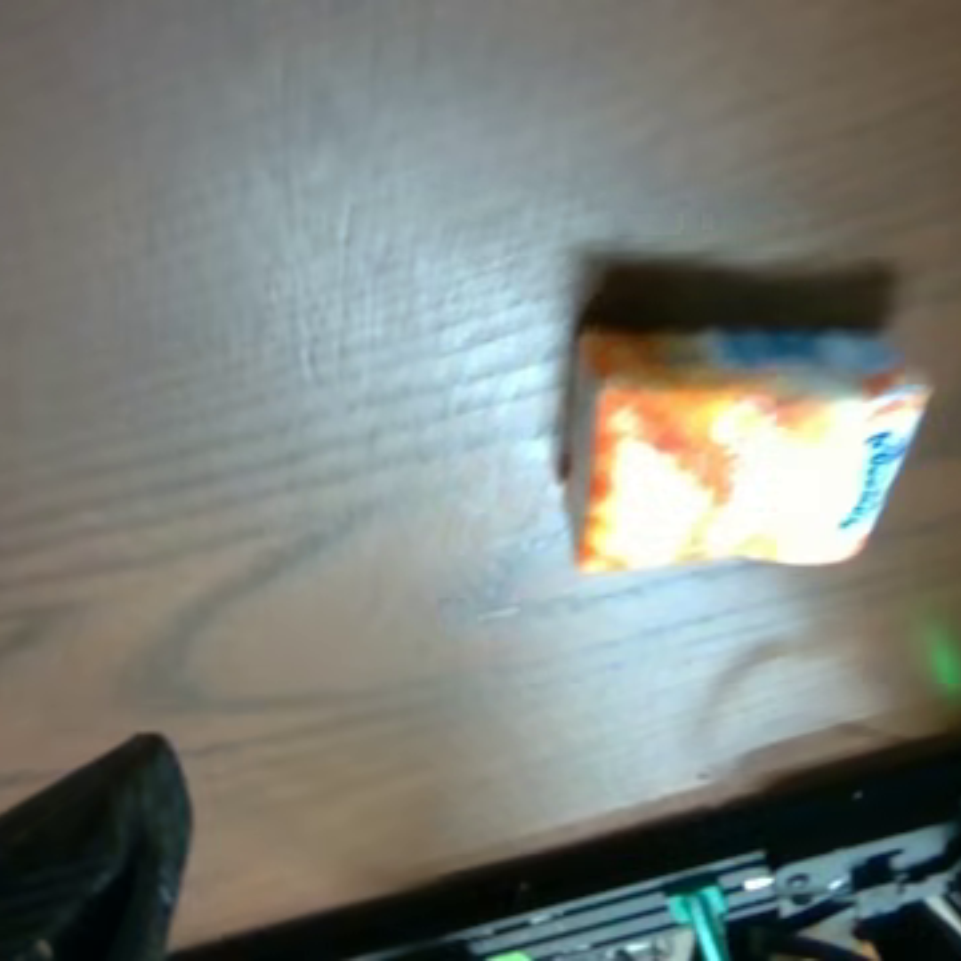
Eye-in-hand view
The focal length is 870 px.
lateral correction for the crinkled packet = Right.
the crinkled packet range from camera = 187 millimeters.
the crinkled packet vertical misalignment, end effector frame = 3 millimeters up.
